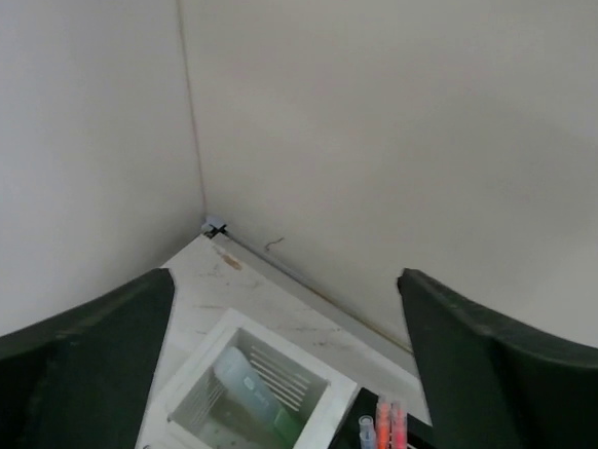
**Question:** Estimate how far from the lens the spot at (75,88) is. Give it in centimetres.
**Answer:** 32.1 cm.

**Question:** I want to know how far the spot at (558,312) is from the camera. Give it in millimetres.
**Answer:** 309 mm.

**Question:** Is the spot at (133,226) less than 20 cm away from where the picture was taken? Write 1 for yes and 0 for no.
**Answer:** 0

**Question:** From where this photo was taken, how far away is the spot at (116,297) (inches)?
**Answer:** 4.4 in.

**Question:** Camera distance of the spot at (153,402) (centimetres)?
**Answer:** 24.2 cm.

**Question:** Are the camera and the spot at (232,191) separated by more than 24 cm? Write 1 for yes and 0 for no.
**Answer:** 1

